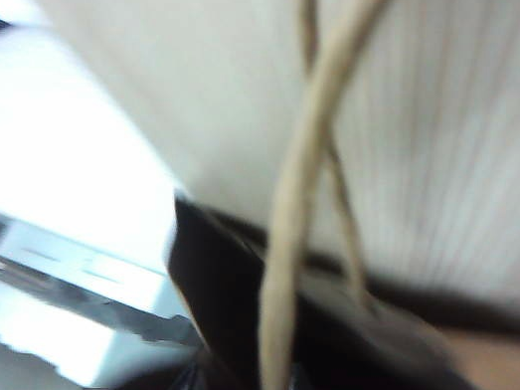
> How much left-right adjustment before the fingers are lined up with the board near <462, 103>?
3.5 cm right
